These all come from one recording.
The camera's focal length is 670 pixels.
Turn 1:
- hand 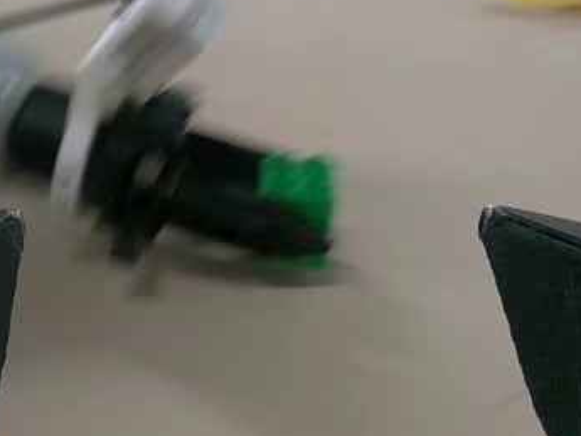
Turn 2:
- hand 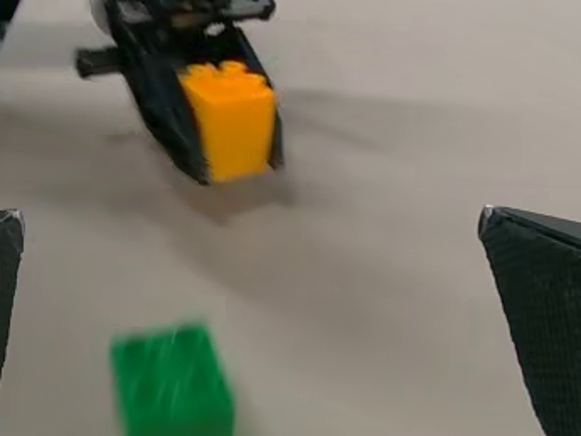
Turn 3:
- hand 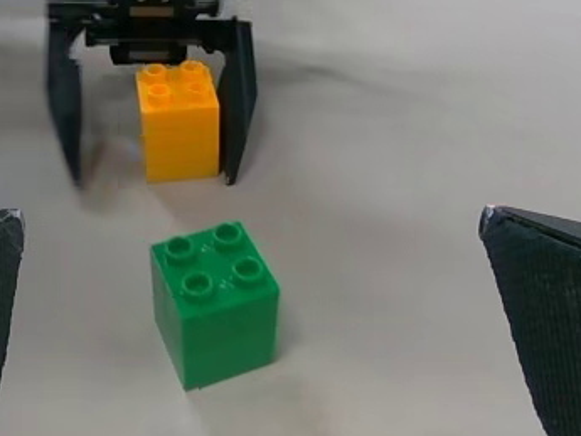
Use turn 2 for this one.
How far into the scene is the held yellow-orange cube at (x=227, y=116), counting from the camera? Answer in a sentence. Seen from the camera, the held yellow-orange cube at (x=227, y=116) lies at a depth of 10.5 inches.
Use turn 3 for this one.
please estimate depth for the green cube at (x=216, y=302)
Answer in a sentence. The estimated depth of the green cube at (x=216, y=302) from the camera is 7.3 inches.
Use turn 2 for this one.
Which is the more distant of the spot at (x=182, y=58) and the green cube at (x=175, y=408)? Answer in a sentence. Seen from the camera, of the spot at (x=182, y=58) and the green cube at (x=175, y=408) the further one is the spot at (x=182, y=58).
